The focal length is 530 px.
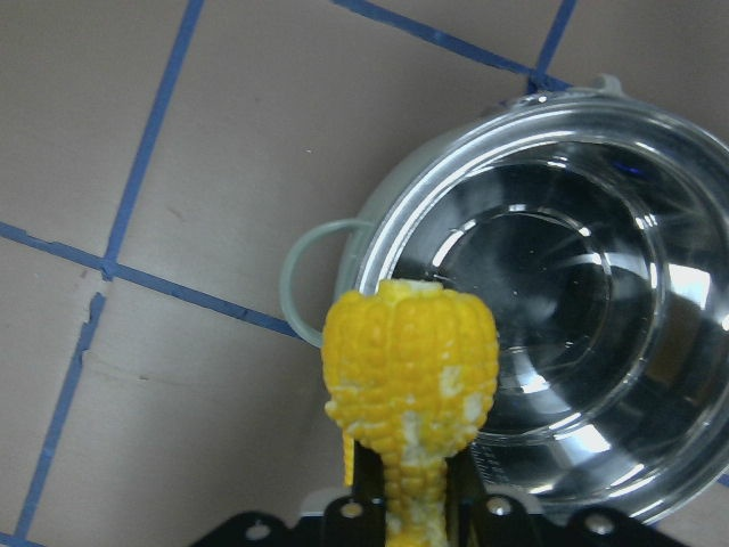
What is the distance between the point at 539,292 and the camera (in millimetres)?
372

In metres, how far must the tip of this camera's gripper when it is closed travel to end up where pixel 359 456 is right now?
0.03

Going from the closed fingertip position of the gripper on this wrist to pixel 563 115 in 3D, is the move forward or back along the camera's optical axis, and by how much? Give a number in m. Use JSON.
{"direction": "forward", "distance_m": 0.097}

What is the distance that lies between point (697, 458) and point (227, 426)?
1.039 feet

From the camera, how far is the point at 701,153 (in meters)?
0.27

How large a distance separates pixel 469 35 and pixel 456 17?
0.02 metres

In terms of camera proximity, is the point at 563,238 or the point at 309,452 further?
the point at 309,452

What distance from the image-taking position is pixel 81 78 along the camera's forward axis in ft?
1.21

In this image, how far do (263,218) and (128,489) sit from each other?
240 millimetres

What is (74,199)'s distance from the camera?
0.38 m

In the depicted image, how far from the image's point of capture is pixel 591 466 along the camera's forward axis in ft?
1.09

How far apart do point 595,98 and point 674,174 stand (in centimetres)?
6.9

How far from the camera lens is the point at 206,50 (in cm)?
36.9

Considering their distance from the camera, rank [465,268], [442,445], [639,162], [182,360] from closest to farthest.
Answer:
[442,445], [639,162], [465,268], [182,360]

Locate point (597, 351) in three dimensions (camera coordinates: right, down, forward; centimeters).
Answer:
(16.3, 5.4, 37.5)

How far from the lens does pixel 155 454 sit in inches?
16.19

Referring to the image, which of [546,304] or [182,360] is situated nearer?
[546,304]

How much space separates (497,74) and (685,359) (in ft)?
0.75

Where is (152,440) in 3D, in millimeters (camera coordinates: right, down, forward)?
(-167, 128, 409)

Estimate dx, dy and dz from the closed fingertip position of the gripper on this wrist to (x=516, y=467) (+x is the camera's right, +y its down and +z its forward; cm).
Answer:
(8.5, 6.8, 18.5)

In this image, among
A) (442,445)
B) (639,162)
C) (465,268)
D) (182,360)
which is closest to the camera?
(442,445)

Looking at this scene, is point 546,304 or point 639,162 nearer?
point 639,162

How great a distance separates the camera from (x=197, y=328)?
0.40 meters

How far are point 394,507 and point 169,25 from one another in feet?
1.20

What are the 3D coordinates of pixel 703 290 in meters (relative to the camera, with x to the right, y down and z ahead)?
(0.205, 0.009, 0.322)

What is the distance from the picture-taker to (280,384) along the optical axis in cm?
40.7

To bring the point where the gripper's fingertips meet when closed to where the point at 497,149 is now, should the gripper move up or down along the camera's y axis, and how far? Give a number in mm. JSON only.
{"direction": "up", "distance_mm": 120}
